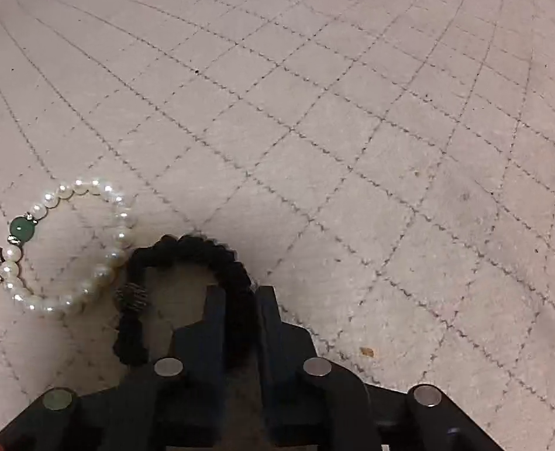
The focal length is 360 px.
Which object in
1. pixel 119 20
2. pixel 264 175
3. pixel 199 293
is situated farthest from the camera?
pixel 119 20

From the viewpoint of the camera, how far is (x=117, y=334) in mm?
121

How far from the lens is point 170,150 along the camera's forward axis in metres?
0.164

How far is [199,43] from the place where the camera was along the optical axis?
207mm

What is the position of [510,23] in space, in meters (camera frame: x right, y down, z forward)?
(0.206, -0.164, 0.222)

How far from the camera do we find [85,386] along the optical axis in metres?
0.110

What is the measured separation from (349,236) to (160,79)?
0.140 metres

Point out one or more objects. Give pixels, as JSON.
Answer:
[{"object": "braided black bracelet", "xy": [183, 255]}]

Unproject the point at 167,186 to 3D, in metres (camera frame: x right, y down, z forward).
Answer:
(-0.049, -0.017, 0.153)

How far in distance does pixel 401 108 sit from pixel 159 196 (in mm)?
128

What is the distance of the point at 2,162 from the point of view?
0.538ft

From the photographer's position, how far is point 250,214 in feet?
0.479

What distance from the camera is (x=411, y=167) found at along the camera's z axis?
15.5 centimetres

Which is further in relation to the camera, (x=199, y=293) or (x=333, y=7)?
(x=333, y=7)

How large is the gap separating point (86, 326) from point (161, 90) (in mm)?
133

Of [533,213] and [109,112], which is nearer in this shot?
[533,213]

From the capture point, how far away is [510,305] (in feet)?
0.399

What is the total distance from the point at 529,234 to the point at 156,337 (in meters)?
0.164
